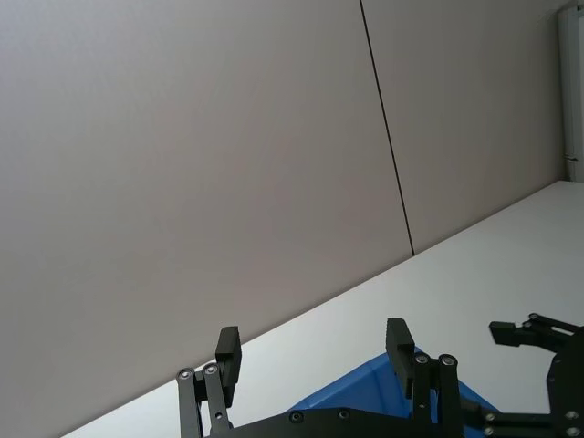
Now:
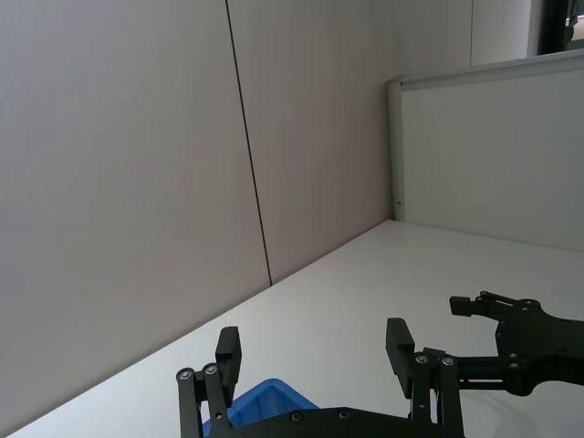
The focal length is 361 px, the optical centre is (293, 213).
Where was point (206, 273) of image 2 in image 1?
[347, 243]
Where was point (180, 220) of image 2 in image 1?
[319, 194]
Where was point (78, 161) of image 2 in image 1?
[232, 148]
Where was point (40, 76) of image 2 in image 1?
[199, 81]
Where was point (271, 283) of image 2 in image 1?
[413, 253]
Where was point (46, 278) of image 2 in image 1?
[217, 247]
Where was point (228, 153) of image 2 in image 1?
[362, 125]
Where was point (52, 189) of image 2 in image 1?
[215, 174]
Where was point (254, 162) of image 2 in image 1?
[389, 131]
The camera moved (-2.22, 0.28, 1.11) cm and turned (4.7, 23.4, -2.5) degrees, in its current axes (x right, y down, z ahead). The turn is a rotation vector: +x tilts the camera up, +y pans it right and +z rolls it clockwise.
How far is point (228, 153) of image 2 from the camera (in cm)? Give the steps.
In image 1: (362, 125)
Lens distortion: small
With the camera's turn undone = (362, 125) rotated by (-4.7, -23.4, 2.5) degrees = (216, 156)
Parallax in x = 216 - 228 = -12 px
Pixels from centre = 216 - 293 = -77 px
Depth = (focal length * move right - pixels from centre * move ahead) / parallax = (361 * (-2.22) - (-77) * 1.11) / (-12) = (-801.42 - (-85.47)) / (-12) = -715.95 / (-12) = 59.7 cm
